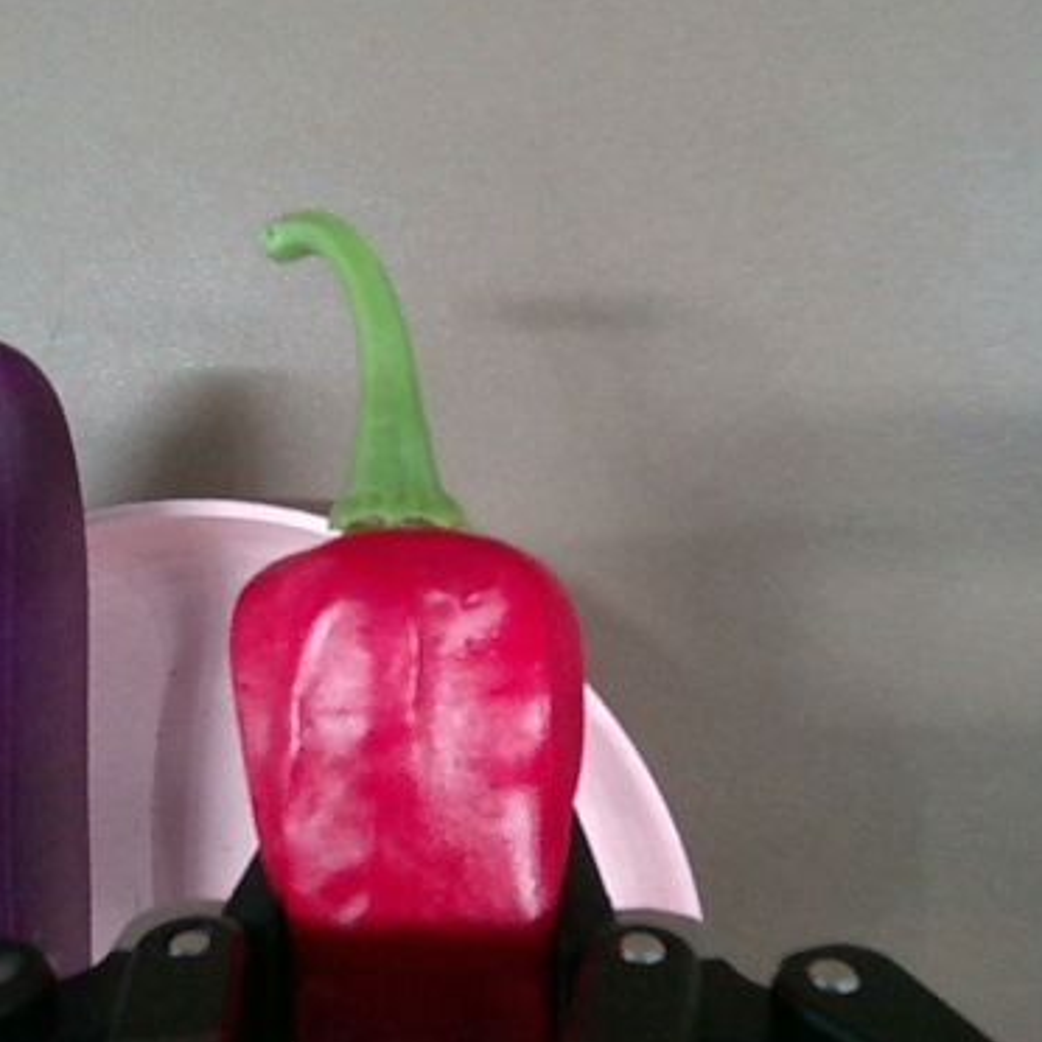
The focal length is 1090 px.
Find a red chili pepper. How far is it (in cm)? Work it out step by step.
Location: (410, 763)
Opposite edges: (233, 683), (584, 683)
Apparent span = 584 - 233 = 351 px
Physical span: about 3.9 cm
Depth = focal length * physical span / apparent span = 1090 * 3.9 / 351 = 12.1 cm
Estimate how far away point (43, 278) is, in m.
0.24
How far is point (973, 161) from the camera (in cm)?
21.4
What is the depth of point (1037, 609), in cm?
22.1
